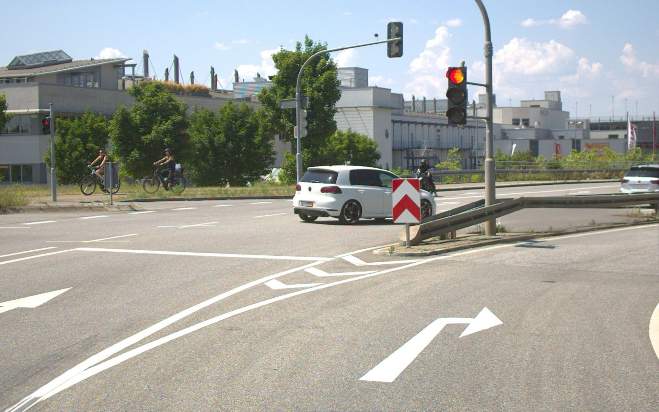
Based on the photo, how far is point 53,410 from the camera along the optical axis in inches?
283

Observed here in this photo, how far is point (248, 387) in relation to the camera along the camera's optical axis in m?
8.13

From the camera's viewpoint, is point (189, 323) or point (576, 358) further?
point (189, 323)

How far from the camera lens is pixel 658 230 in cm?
2960

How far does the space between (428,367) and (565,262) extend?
35.5ft

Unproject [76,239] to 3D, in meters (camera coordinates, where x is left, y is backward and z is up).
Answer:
(4.56, -21.34, -0.67)

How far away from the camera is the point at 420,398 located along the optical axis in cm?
795

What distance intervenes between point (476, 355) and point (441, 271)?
7.41 m

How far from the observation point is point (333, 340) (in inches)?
411

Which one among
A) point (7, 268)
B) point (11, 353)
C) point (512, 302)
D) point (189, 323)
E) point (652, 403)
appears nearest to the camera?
point (652, 403)

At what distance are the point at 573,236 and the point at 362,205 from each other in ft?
18.7

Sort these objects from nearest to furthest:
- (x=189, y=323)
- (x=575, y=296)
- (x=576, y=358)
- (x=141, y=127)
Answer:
(x=576, y=358)
(x=189, y=323)
(x=575, y=296)
(x=141, y=127)

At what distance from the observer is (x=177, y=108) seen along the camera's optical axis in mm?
64541

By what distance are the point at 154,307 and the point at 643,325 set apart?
5.04 meters

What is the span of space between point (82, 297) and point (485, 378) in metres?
5.74

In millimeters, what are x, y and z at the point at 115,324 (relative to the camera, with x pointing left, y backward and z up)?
(1955, -10858, -1129)

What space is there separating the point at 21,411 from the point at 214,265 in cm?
1011

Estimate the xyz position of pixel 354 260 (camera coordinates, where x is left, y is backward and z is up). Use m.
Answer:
(-0.42, -18.43, -0.91)

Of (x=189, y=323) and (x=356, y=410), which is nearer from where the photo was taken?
(x=356, y=410)

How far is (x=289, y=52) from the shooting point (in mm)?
63470

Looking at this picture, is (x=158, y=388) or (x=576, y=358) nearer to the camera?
(x=158, y=388)

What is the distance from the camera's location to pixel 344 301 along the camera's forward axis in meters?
13.2

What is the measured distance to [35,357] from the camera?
29.7 ft
